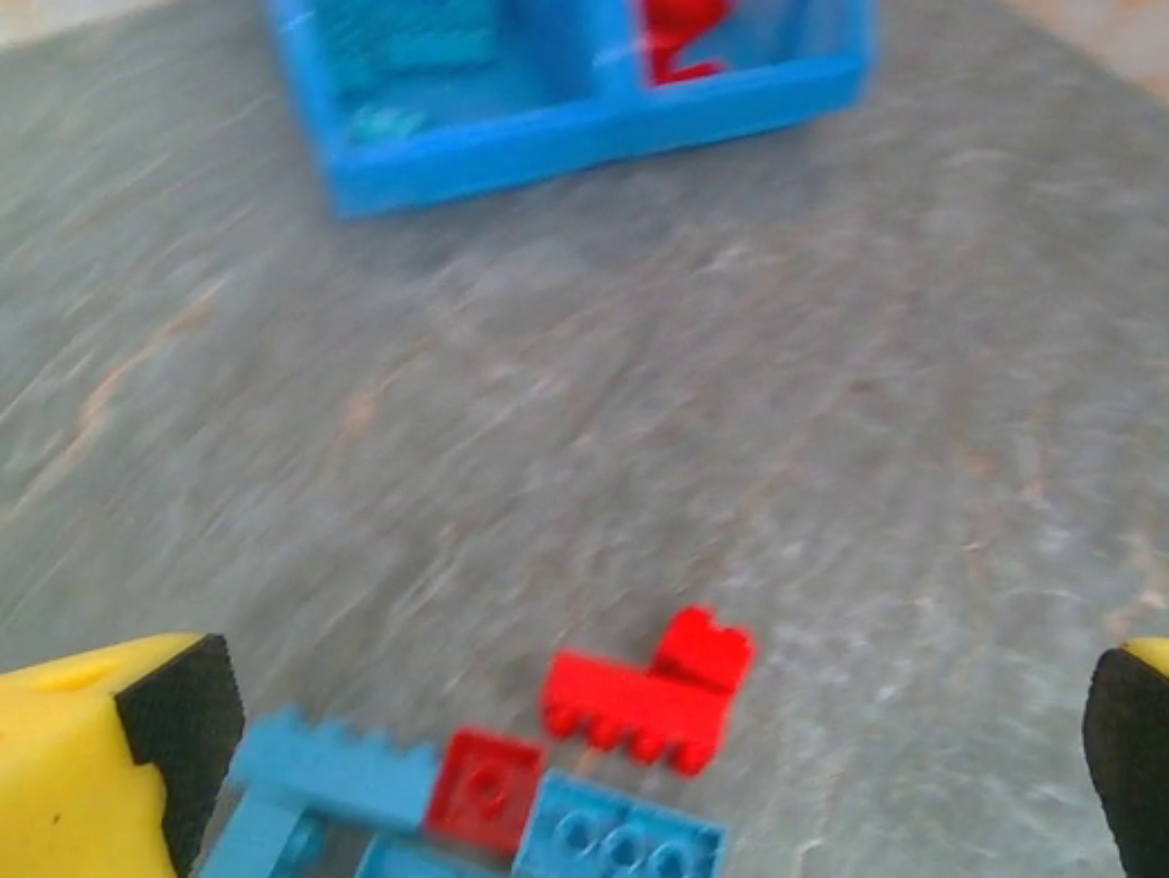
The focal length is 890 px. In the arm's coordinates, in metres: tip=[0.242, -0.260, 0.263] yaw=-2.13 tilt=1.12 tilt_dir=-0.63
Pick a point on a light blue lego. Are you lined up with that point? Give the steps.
Light blue lego: pixel (342, 775)
Where the gripper would land if lowered straight down: below the picture
Offset right in the picture ≈ -0.075 m
Offset up in the picture ≈ 0.035 m
Picture right, in the arm's axes = (cos(yaw), sin(yaw)) = (cos(-2.13), sin(-2.13)) = (-0.531, -0.848)
Picture up, in the arm's axes = (-sin(yaw), cos(yaw)) = (0.848, -0.531)
Move = offset right × picture right + offset up × picture up = -0.075 × (-0.531, -0.848) + 0.035 × (0.848, -0.531) = (0.070, 0.045) m
Target = tip + move = (0.242, -0.260) + (0.070, 0.045) = (0.312, -0.215) m
Distance to move = √(0.070² + 0.045²) = 0.083 m
Lined up (within 0.02 m)? 0.083 ≥ 0.02, so no
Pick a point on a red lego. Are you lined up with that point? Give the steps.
Red lego: pixel (481, 800)
Where the gripper would land if lowered straight down: below the picture
Offset right in the picture ≈ -0.030 m
Offset up in the picture ≈ 0.032 m
Picture right, in the arm's axes = (cos(yaw), sin(yaw)) = (cos(-2.13), sin(-2.13)) = (-0.531, -0.848)
Picture up, in the arm's axes = (-sin(yaw), cos(yaw)) = (0.848, -0.531)
Move = offset right × picture right + offset up × picture up = -0.030 × (-0.531, -0.848) + 0.032 × (0.848, -0.531) = (0.043, 0.008) m
Target = tip + move = (0.242, -0.260) + (0.043, 0.008) = (0.285, -0.252) m
Distance to move = √(0.043² + 0.008²) = 0.044 m
Lined up (within 0.02 m)? 0.044 ≥ 0.02, so no
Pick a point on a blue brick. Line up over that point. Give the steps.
Blue brick: pixel (272, 843)
Where the gripper would land if lowered straight down: below the picture
Offset right in the picture ≈ -0.092 m
Offset up in the picture ≈ 0.017 m
Picture right, in the arm's axes = (cos(yaw), sin(yaw)) = (cos(-2.13), sin(-2.13)) = (-0.531, -0.848)
Picture up, in the arm's axes = (-sin(yaw), cos(yaw)) = (0.848, -0.531)
Move = offset right × picture right + offset up × picture up = -0.092 × (-0.531, -0.848) + 0.017 × (0.848, -0.531) = (0.063, 0.069) m
Target = tip + move = (0.242, -0.260) + (0.063, 0.069) = (0.305, -0.191) m
Distance to move = √(0.063² + 0.069²) = 0.093 m
Lined up before the move (within 0.02 m)? 0.093 ≥ 0.02, so no
